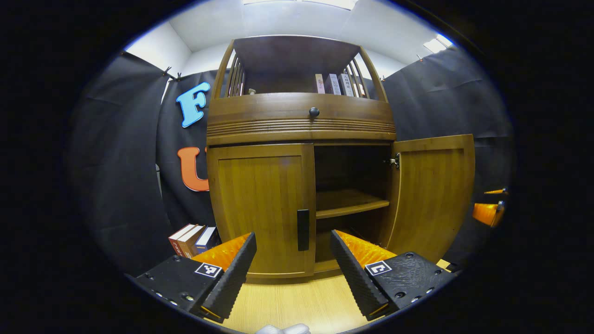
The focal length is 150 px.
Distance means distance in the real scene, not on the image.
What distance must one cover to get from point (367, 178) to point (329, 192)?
17.6cm

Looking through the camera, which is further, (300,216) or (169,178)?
(169,178)

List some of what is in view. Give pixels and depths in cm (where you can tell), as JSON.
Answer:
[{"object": "pale wooden floor", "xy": [297, 301]}, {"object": "double-door shoe cabinet", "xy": [301, 125], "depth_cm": 34.3}]

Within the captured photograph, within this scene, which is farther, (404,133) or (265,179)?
(404,133)

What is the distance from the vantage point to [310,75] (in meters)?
0.665

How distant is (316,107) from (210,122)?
0.898 ft

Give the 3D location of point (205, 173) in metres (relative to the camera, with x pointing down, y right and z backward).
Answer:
(0.027, -0.512, -0.736)

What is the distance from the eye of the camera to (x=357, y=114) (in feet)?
1.186

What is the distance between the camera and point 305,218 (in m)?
0.367

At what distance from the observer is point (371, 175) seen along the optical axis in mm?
521

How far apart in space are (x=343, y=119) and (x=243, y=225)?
417mm

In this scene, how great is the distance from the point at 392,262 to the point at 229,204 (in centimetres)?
37.4

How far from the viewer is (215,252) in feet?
0.307

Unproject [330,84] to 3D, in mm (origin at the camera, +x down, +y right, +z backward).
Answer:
(-434, 160, -557)

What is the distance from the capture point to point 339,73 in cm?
63.2

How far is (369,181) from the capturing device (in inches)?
21.30

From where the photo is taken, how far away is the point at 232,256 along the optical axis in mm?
93

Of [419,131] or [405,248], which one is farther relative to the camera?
[419,131]
